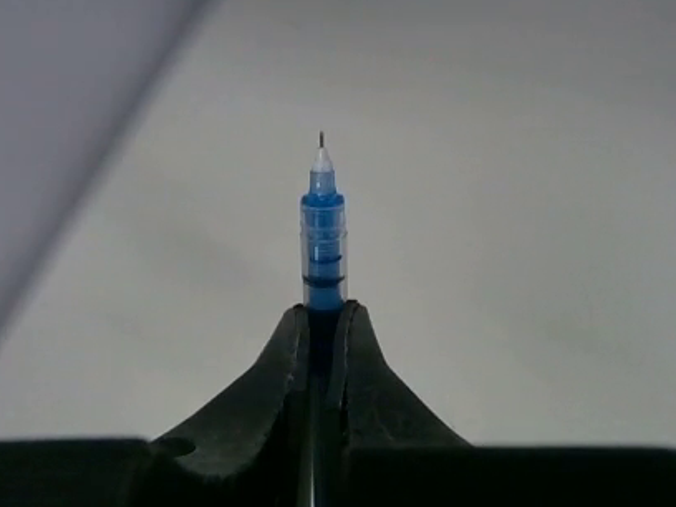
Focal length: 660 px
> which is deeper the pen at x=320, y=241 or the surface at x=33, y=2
The surface at x=33, y=2.
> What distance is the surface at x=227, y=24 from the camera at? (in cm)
62.7 centimetres.
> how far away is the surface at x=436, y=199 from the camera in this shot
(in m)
0.432 metres.
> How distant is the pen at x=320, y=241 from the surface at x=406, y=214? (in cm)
31.1 centimetres.
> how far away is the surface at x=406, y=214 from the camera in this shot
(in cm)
43.9 centimetres.
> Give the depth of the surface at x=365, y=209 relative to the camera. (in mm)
456 millimetres.
